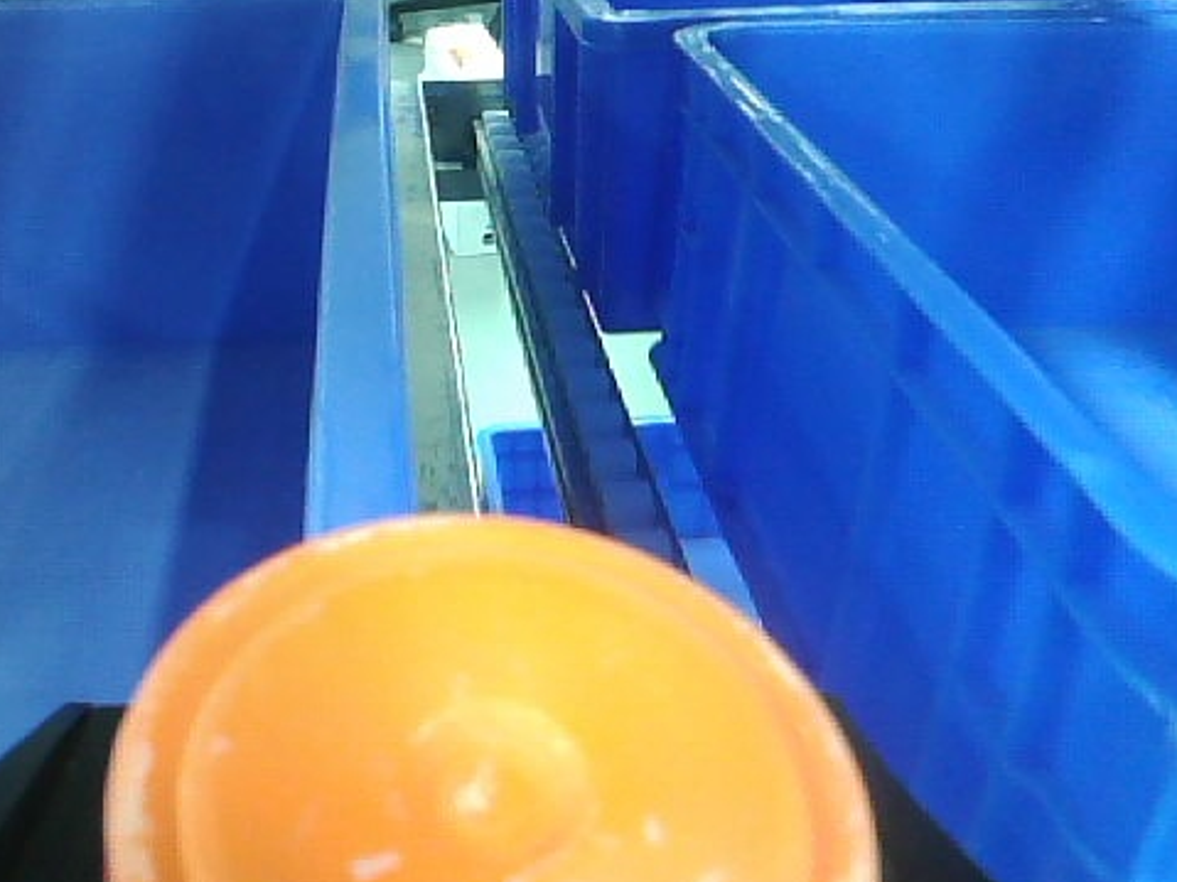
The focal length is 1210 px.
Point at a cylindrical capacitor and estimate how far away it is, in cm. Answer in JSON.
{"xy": [495, 792], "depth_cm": 7.7}
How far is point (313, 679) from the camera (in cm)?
8.3
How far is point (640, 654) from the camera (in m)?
0.086
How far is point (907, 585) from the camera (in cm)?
31.8
